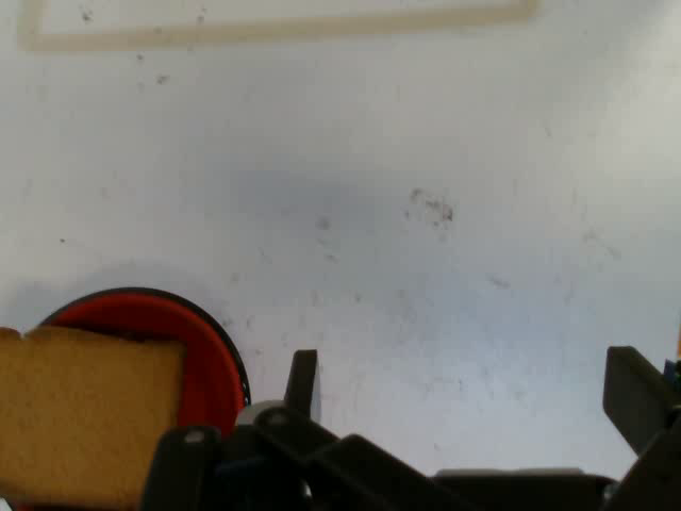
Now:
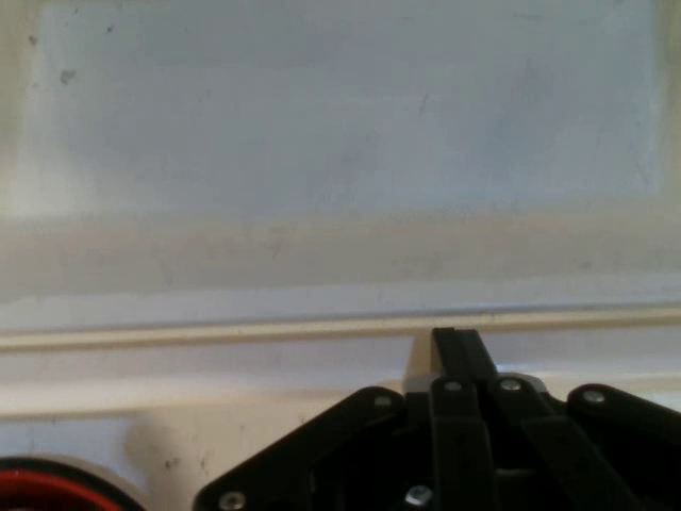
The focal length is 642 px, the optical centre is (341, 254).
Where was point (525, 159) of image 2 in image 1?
[464, 113]
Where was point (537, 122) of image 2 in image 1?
[473, 90]
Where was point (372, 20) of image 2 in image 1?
[362, 29]
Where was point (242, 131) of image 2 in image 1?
[274, 100]
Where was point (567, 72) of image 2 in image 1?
[493, 58]
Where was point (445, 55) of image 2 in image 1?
[410, 50]
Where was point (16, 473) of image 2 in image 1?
[128, 292]
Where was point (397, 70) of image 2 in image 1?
[378, 60]
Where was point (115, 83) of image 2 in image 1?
[193, 72]
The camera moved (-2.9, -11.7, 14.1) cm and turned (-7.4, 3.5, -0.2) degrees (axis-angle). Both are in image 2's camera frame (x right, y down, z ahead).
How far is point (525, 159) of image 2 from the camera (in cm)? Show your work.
In image 1: (464, 113)
Lens distortion: small
With the camera's turn undone = (464, 113) rotated by (7.4, -3.5, 0.2) degrees = (428, 25)
Shift in y = 25 - 159 = -134 px
Pixels from centre = 25 - 254 = -229 px
Depth = (focal length * move down - pixels from centre * move ahead) / shift = (642 * (-11.7) - (-229) * 14.1) / (-134) = (-7511.4 - (-3228.9)) / (-134) = -4282.5 / (-134) = 32.0 cm
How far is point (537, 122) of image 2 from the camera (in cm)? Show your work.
In image 1: (473, 90)
Lens distortion: small
With the camera's turn undone = (473, 90) rotated by (7.4, -3.5, 0.2) degrees = (438, 1)
Shift in y = 1 - 122 = -121 px
Pixels from centre = 1 - 254 = -253 px
Depth = (focal length * move down - pixels from centre * move ahead) / shift = (642 * (-11.7) - (-253) * 14.1) / (-121) = (-7511.4 - (-3567.3)) / (-121) = -3944.1 / (-121) = 32.6 cm
